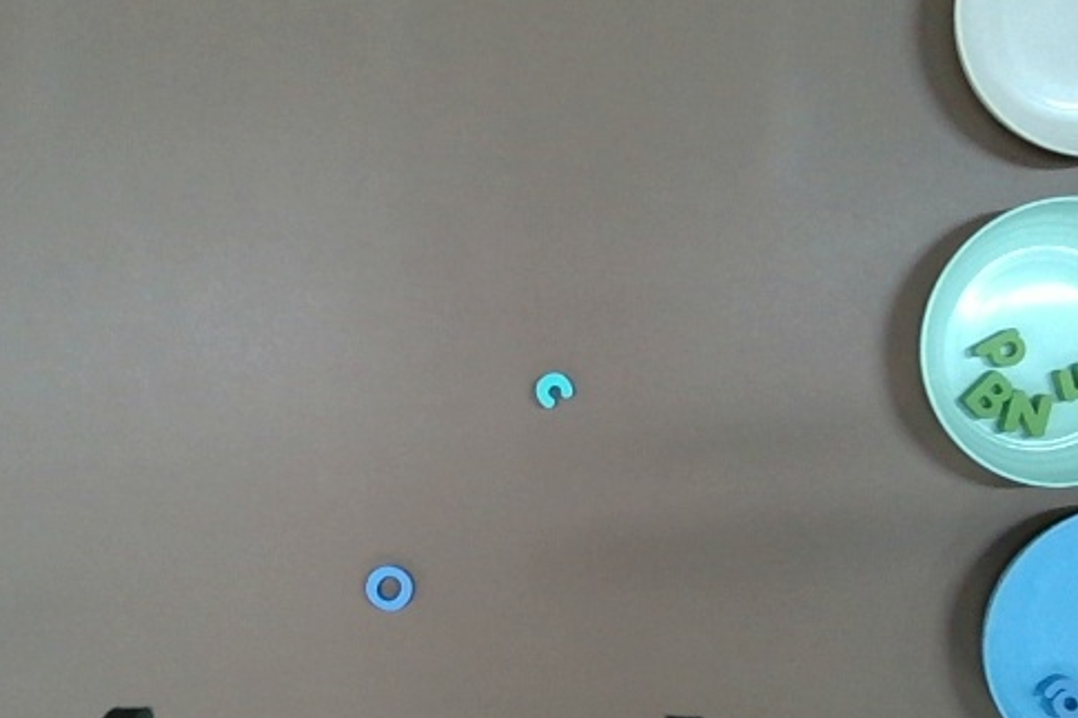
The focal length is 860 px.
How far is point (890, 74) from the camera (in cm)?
59.2
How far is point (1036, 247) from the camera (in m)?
0.59
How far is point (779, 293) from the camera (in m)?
0.60
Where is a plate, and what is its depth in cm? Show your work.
Location: (1045, 313)
Opposite edges: (1043, 200), (1043, 484)
Size in the image = 484 - 200 = 284 px
Real size ≈ 19.5 cm
Distance from the camera = focal length · real size / size in the image = 860 · 19.5 / 284 = 59.0 cm
